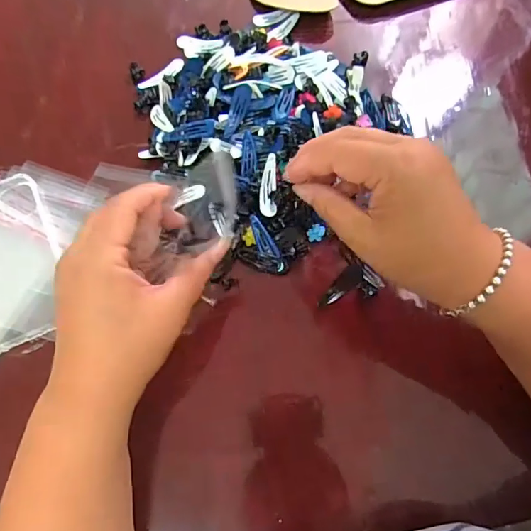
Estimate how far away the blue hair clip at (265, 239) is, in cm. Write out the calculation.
Edge pixels: (251, 214), (276, 259)
Real size ≈ 3.9 cm
Apparent size = √((276 - 251)² + (259 - 214)²) = 51 px
Focal length ≈ 450 px
Distance from the camera = focal length × real size / apparent size = 450 × 3.9 / 51 = 34.4 cm
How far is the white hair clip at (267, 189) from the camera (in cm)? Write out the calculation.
Edge pixels: (269, 153), (270, 217)
Real size ≈ 4.9 cm
Apparent size = √((270 - 269)² + (217 - 153)²) = 64 px
Distance from the camera = focal length × real size / apparent size = 450 × 4.9 / 64 = 34.5 cm
